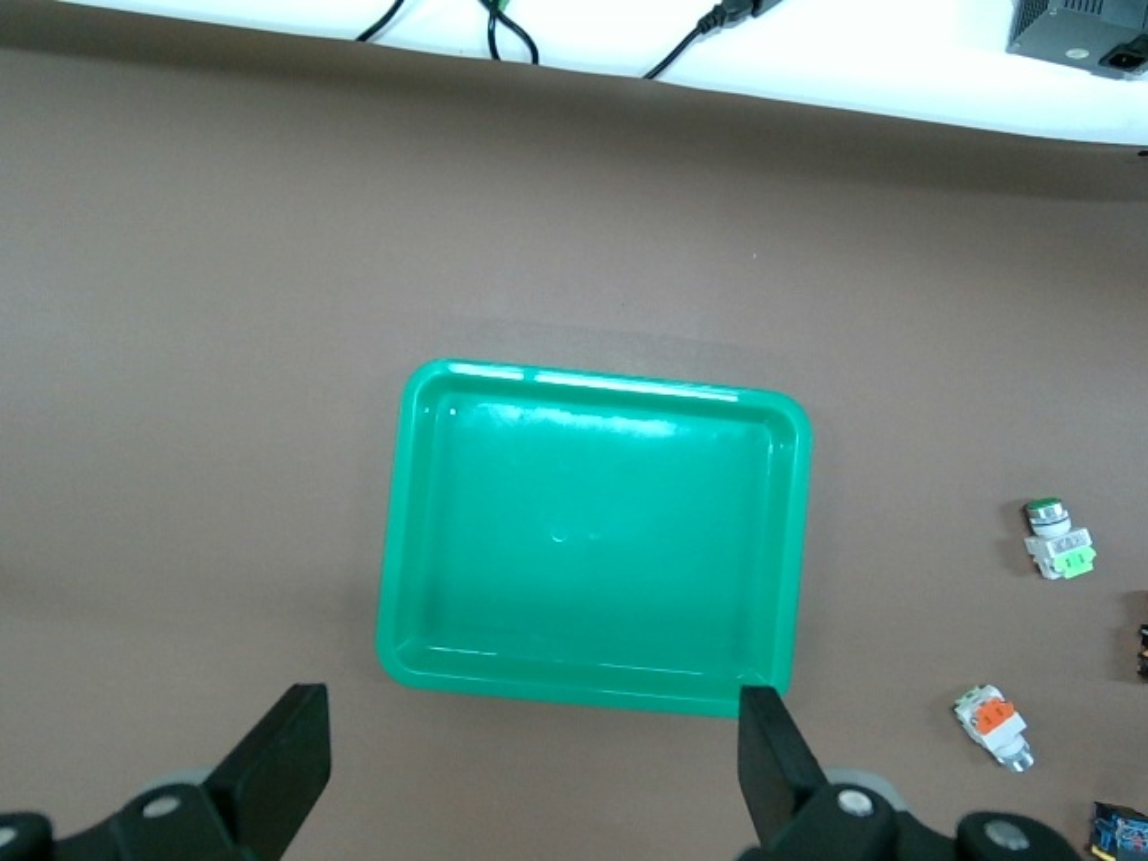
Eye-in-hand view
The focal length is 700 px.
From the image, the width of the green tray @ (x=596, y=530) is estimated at 33.1 cm.
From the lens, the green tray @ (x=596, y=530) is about 58.5 cm away.
